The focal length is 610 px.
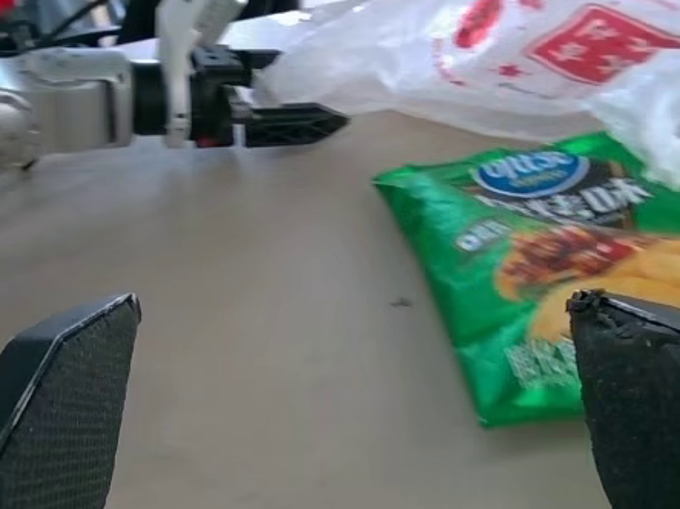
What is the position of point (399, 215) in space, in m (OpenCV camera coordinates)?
(0.029, -0.020, 0.308)

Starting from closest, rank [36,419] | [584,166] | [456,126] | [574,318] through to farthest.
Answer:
[36,419] < [574,318] < [584,166] < [456,126]

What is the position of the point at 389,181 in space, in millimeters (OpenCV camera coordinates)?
(26, -39, 330)

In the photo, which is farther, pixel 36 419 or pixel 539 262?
pixel 539 262

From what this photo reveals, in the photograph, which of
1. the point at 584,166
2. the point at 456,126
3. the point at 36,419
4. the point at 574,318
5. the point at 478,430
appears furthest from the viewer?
the point at 456,126

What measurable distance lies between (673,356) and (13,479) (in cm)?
7.5

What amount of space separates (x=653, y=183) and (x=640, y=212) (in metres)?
0.028

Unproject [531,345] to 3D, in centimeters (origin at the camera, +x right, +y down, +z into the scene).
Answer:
(6.3, 3.0, 20.4)

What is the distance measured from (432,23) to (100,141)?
0.255 meters

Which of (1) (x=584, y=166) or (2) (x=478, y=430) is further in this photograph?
(1) (x=584, y=166)

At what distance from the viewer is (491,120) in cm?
41.7

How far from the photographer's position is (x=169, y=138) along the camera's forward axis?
0.369 meters

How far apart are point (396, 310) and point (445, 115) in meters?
0.213

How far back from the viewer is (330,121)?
41.2 cm

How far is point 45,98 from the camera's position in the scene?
0.322 m

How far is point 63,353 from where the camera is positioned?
7.1 centimetres

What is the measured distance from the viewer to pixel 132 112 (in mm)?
354

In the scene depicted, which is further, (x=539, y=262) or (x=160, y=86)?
(x=160, y=86)

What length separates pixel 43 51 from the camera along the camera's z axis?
34.1 cm

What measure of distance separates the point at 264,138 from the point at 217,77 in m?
0.052

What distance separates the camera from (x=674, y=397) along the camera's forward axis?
0.240 feet

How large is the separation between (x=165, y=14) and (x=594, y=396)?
34.2cm

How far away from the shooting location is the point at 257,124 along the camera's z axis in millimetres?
388
